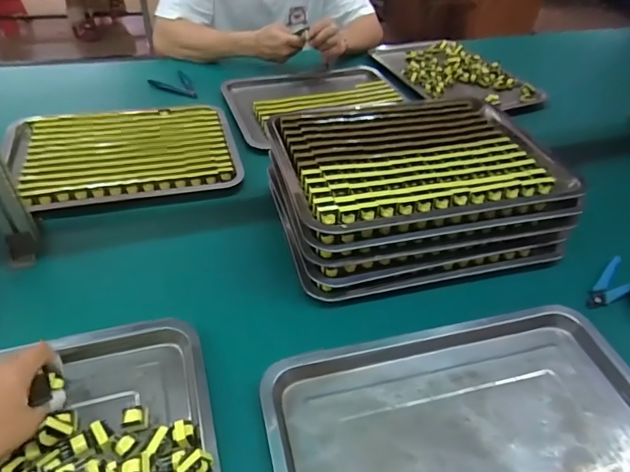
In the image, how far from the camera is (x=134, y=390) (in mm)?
467

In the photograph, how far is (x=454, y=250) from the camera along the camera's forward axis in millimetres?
607

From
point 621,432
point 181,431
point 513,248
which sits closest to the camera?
point 181,431

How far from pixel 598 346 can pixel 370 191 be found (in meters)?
0.318

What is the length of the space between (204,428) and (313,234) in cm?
23.8

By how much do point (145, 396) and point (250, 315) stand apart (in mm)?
339

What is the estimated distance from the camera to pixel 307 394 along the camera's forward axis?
46.4 centimetres

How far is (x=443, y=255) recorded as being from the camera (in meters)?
0.606

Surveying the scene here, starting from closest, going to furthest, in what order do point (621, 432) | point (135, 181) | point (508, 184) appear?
1. point (621, 432)
2. point (508, 184)
3. point (135, 181)

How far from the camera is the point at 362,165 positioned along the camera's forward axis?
1.944 ft

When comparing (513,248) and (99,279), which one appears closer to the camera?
(513,248)

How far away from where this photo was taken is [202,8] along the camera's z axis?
3.789 ft

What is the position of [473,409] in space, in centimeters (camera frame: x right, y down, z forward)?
(16.4, 17.9, 45.6)

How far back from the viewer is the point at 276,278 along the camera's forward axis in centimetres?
79.2

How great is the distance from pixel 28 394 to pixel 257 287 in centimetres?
43.6

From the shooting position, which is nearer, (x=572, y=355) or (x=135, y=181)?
(x=572, y=355)

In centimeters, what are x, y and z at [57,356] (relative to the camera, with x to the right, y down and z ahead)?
(-26.4, 12.4, 45.3)

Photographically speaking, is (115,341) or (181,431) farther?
(115,341)

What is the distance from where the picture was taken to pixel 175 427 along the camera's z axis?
1.323 feet

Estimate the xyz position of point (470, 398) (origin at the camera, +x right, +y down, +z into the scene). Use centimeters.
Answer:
(16.3, 17.0, 46.3)

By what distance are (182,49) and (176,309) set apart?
0.702m

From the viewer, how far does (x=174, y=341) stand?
0.494 meters

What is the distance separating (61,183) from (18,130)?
0.219 m
